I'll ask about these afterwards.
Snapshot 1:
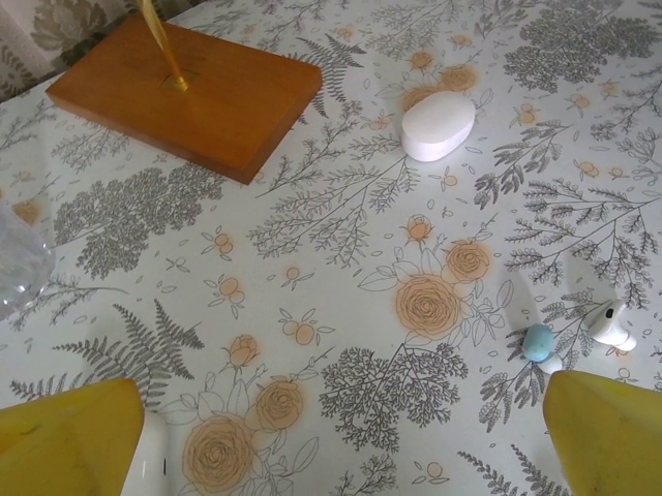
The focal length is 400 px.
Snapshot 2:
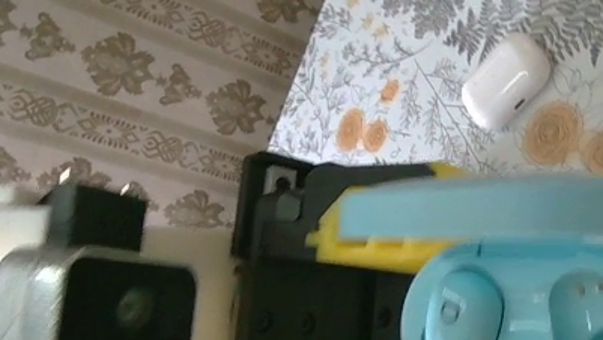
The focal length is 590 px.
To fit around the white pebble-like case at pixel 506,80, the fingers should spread 0.04 metres.
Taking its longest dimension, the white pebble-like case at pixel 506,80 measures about 0.06 metres.
